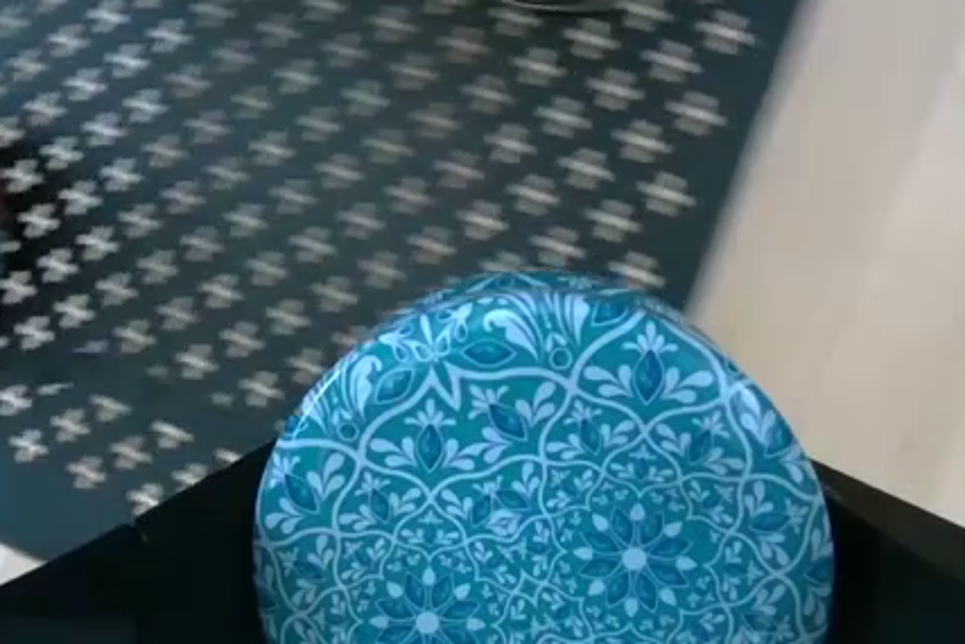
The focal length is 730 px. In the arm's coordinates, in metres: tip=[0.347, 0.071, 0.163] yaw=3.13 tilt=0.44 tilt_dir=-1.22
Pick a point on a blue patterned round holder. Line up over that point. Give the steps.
Blue patterned round holder: pixel (543, 518)
Spot straight below the gripper: (521, 470)
Gap right in the picture ≈ 0.006 m
Gap up in the picture ≈ -0.001 m
Picture right, in the arm's axes = (cos(yaw), sin(yaw)) = (cos(3.13), sin(3.13)) = (-1.000, 0.012)
Picture up, in the arm's axes = (-sin(yaw), cos(yaw)) = (-0.012, -1.000)
Move = gap right × picture right + gap up × picture up = 0.006 × (-1.000, 0.012) + (-0.001) × (-0.012, -1.000) = (-0.006, 0.001) m
New position = tip + move = (0.347, 0.071) + (-0.006, 0.001) = (0.341, 0.072) m
Length of the move = √((-0.006)² + 0.001²) = 0.006 m
Lined up to begin with (within 0.02 m)? 0.006 < 0.02, so yes
